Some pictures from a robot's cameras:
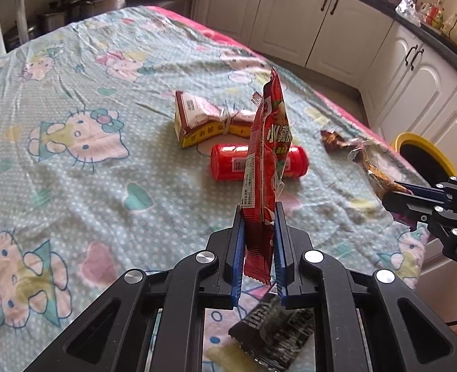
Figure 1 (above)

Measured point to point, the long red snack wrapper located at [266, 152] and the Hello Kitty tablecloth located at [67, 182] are 18.5 centimeters apart.
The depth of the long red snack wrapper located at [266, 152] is 10.9 centimeters.
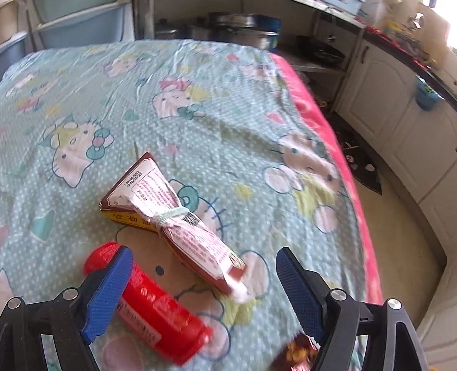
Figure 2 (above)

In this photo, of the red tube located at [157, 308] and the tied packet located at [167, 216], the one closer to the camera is the red tube.
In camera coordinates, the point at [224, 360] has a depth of 10.9 centimeters.
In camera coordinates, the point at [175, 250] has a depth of 13.4 centimeters.
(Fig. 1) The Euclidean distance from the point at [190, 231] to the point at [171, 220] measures 1.8 centimeters.
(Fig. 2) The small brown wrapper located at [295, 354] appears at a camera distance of 11.0 centimeters.
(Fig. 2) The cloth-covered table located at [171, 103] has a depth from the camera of 26.7 centimeters.
